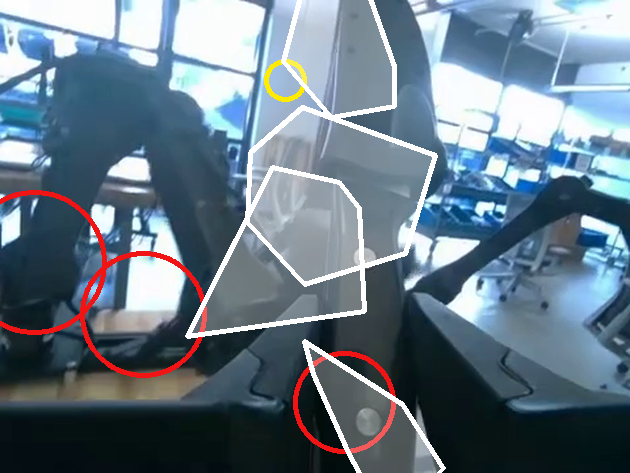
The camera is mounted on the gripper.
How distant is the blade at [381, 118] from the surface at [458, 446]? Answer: 9 cm
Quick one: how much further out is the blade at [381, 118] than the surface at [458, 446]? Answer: 6 cm
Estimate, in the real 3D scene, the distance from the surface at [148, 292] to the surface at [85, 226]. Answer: 233 cm
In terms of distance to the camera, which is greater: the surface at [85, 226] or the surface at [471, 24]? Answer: The surface at [471, 24]
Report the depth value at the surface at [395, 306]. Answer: 10 cm
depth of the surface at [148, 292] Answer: 268 cm
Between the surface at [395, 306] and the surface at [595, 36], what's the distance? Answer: 588 cm
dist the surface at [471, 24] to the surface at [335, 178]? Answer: 562 cm
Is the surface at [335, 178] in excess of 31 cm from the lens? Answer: Nope
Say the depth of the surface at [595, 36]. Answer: 458 cm
